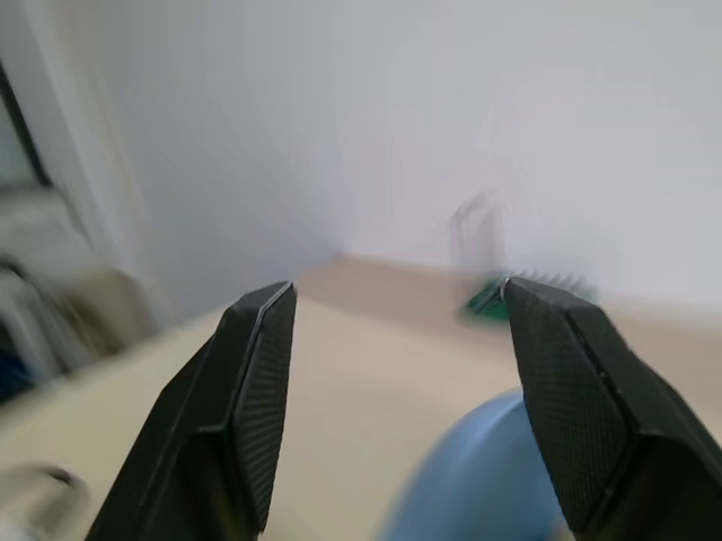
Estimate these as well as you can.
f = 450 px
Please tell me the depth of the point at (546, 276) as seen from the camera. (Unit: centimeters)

67.0 cm

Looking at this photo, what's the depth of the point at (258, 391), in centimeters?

6.8 cm

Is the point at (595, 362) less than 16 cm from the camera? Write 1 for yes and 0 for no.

1

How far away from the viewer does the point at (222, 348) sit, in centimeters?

6.8 cm

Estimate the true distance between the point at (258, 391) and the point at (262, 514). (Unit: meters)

0.020 m

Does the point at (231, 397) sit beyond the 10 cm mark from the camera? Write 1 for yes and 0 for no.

0

